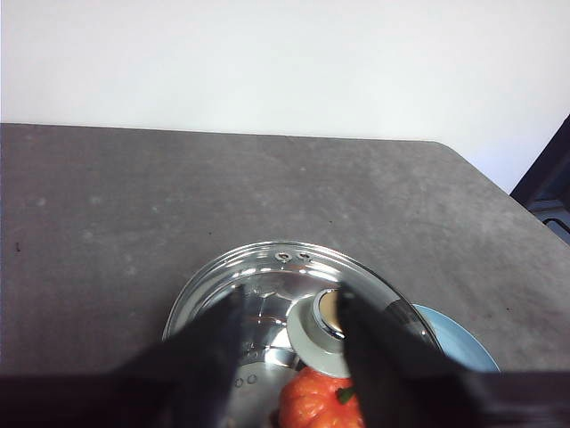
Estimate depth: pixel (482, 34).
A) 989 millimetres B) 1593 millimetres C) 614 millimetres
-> A) 989 millimetres
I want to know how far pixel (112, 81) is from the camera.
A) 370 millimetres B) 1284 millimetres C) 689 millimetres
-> C) 689 millimetres
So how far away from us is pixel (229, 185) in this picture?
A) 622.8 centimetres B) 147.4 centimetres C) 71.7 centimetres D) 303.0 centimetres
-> C) 71.7 centimetres
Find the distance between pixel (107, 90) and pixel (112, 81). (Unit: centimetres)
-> 1.9 centimetres
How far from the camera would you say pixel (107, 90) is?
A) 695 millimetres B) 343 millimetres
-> A) 695 millimetres
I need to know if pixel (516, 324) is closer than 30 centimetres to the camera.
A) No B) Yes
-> A) No
